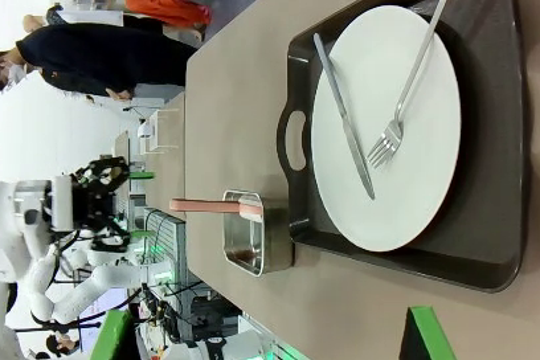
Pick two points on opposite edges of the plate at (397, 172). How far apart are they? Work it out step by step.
Actual size ~ 25.4 cm
Opposite edges: (386, 5), (386, 250)
Apparent size = 250 - 5 = 245 px
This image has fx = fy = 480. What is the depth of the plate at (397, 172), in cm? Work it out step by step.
Distance from the camera = focal length * actual size / apparent size = 480 * 25.4 / 245 = 49.8 cm
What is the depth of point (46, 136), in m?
4.170
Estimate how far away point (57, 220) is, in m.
0.614
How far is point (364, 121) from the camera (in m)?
0.530
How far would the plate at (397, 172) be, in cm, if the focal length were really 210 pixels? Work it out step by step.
Distance from the camera = focal length * actual size / apparent size = 210 * 25.4 / 245 = 21.8 cm
